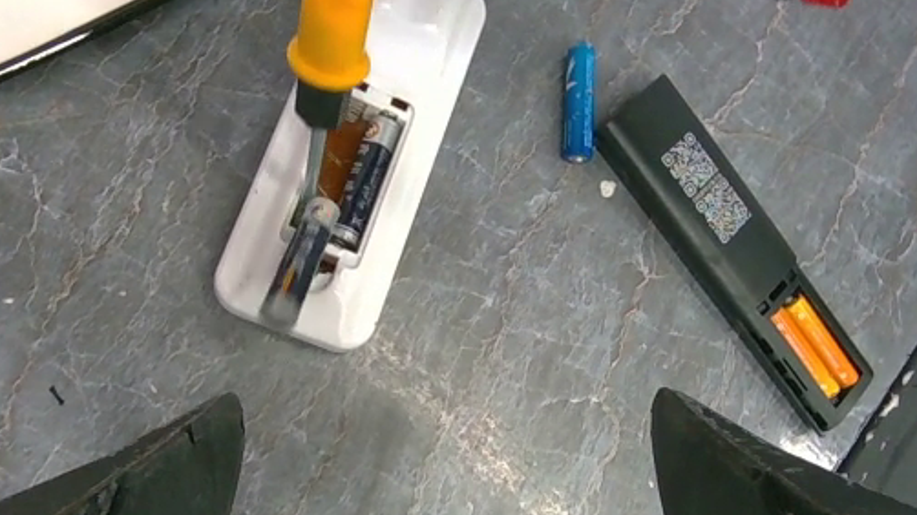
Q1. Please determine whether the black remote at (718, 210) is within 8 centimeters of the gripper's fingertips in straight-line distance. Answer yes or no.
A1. No

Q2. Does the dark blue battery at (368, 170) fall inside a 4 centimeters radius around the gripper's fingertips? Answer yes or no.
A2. No

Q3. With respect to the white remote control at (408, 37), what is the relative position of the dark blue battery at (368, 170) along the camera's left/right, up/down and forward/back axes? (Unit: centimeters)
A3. 1.1 centimeters to the left, then 4.6 centimeters down, then 1.6 centimeters back

